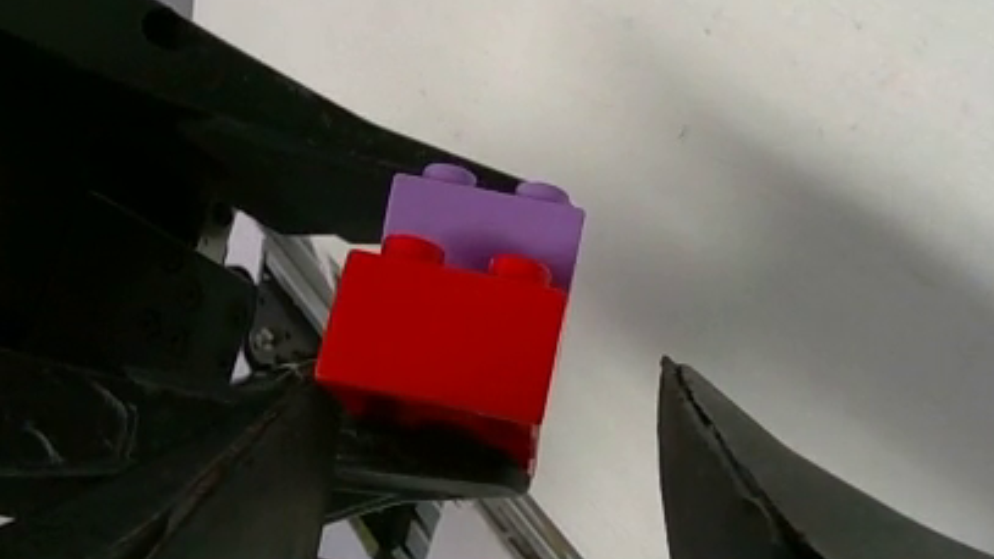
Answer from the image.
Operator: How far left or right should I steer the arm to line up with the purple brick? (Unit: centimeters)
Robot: Left by 0.3 centimetres.
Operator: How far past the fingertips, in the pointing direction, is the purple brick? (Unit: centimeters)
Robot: 2.2 centimetres.
